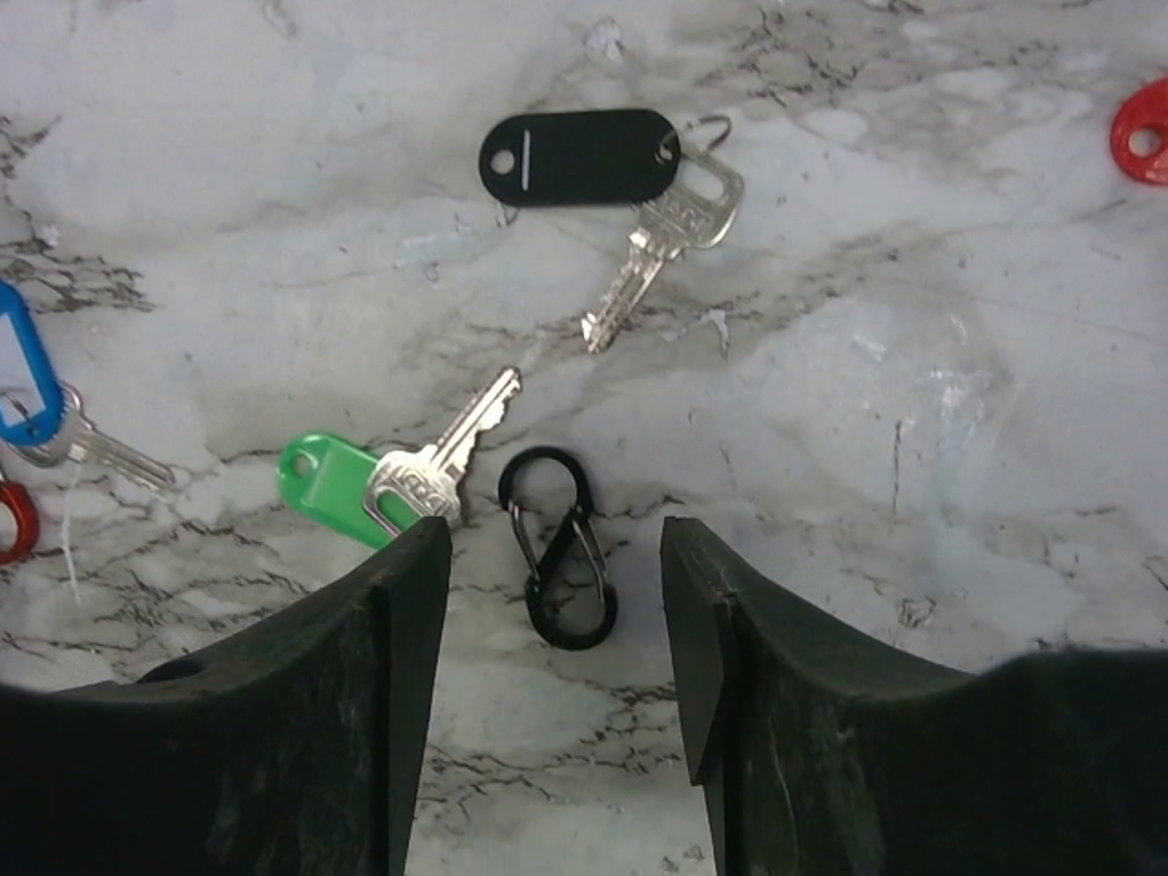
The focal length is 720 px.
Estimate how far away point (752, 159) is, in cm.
16.6
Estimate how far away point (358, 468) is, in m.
0.185
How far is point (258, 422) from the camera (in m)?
0.191
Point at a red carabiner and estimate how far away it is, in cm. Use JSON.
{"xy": [13, 497], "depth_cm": 20.0}
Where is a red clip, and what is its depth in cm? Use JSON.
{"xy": [1141, 114], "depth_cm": 15.1}
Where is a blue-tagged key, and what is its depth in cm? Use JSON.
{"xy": [30, 391], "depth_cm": 19.9}
